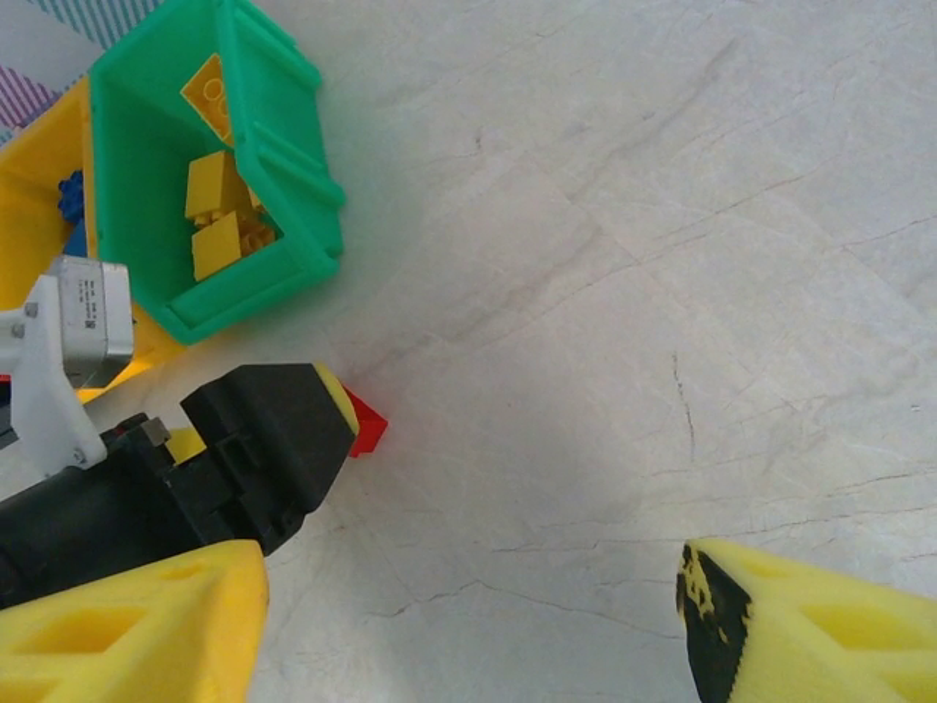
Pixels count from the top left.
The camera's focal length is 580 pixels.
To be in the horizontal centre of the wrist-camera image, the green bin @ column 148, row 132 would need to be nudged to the right.
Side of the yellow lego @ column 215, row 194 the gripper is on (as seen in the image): right
